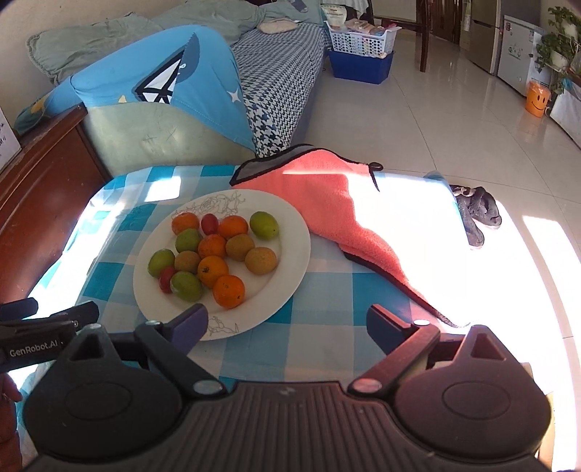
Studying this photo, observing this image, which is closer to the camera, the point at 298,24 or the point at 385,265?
the point at 385,265

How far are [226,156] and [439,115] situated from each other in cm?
126.9

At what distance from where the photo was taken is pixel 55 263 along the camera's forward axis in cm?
33.0

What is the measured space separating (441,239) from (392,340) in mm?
222

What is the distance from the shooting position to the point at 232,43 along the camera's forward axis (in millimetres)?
1051

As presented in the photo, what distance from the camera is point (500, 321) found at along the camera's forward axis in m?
0.44

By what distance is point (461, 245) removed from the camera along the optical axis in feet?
0.87

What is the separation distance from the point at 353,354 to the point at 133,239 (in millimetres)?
318

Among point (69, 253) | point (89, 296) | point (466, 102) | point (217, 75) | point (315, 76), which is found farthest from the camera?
point (466, 102)

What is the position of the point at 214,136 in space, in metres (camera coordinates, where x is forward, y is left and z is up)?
(0.387, 0.112, 0.167)

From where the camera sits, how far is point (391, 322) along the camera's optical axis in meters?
0.10

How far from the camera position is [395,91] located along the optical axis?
4.394ft

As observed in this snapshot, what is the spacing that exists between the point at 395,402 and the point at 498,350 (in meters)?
0.05

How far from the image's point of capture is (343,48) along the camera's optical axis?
1.33 metres

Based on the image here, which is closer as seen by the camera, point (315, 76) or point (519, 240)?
point (519, 240)

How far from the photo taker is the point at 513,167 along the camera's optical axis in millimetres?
859

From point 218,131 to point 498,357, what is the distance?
417 millimetres

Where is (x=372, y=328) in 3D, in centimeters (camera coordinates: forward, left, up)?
(12.1, -4.1, -4.1)

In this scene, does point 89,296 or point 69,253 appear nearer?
point 89,296

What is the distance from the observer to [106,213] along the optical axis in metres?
0.40

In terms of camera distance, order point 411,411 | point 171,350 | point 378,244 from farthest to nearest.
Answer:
point 378,244 > point 171,350 > point 411,411

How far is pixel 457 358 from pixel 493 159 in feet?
4.15

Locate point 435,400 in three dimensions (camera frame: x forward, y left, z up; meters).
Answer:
(0.047, -0.034, -0.035)
